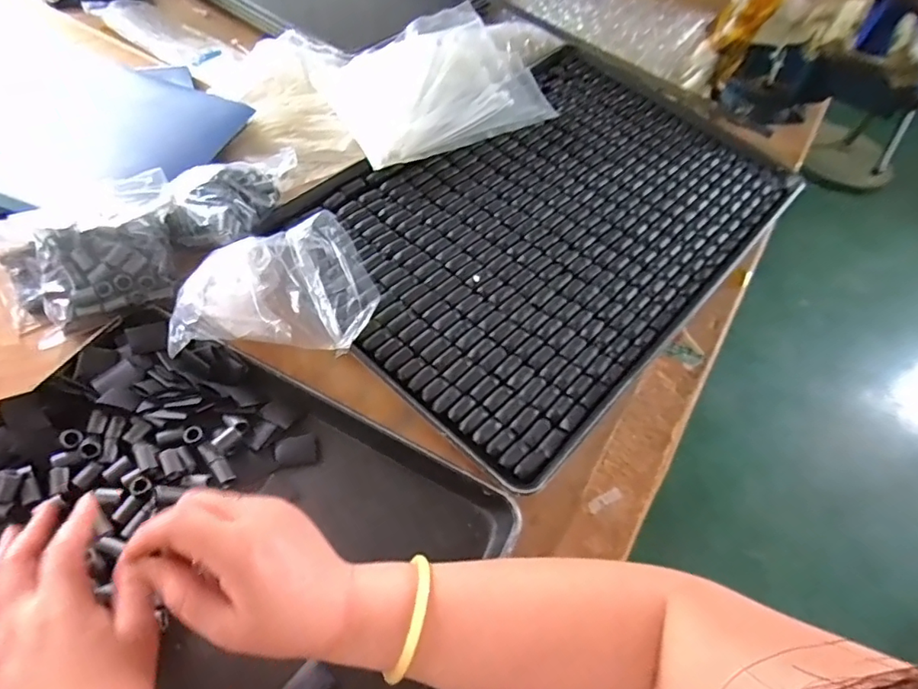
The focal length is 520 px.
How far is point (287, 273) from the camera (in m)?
0.43
